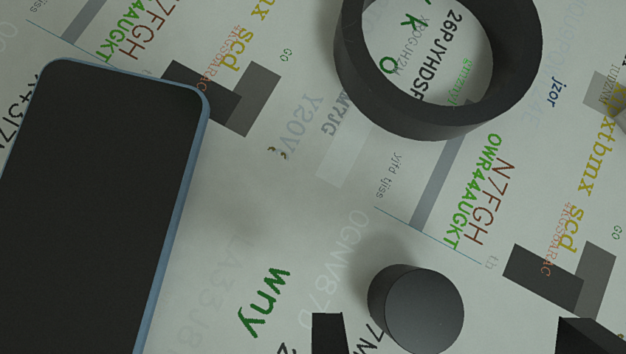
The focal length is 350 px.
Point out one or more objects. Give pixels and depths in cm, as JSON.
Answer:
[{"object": "phone", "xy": [93, 206], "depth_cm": 14.6}, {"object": "cylinder", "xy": [416, 308], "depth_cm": 13.3}]

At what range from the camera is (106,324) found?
139 mm

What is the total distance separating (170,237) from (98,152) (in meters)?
0.048

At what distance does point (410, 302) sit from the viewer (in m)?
0.133

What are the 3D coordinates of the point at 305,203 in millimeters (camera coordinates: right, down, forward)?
(-4, 12, 163)

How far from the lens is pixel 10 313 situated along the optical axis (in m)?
0.137

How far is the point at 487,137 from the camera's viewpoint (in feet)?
0.581

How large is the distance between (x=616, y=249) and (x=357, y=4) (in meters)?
0.173

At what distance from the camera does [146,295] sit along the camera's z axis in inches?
5.60

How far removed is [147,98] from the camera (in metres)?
0.156

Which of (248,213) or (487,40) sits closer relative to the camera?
(248,213)

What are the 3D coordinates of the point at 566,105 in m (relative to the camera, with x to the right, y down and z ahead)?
(0.133, -0.037, 0.184)

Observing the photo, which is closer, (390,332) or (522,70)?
(390,332)

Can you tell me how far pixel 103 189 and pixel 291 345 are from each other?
10.4 centimetres

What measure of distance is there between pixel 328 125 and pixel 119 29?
0.363 ft

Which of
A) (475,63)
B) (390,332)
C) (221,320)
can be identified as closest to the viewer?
(390,332)

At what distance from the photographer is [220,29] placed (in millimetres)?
174

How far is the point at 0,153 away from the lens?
0.154 meters
